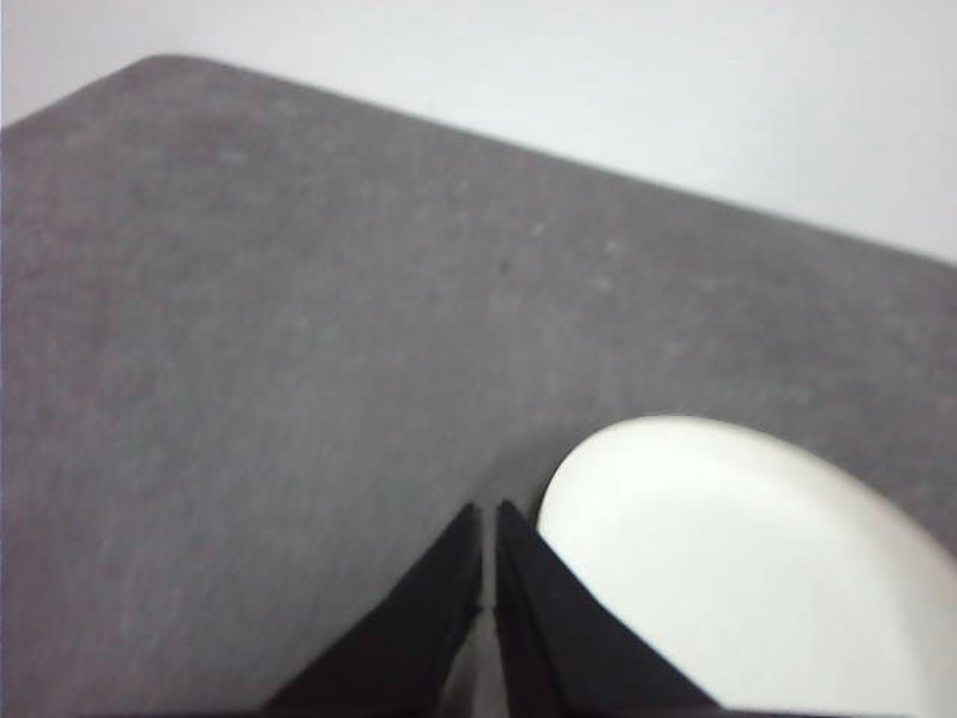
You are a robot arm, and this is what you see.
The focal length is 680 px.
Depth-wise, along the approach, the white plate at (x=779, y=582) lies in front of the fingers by 14.4cm.
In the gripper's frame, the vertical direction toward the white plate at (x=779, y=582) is down.
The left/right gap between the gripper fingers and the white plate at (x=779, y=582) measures 12.8cm right.
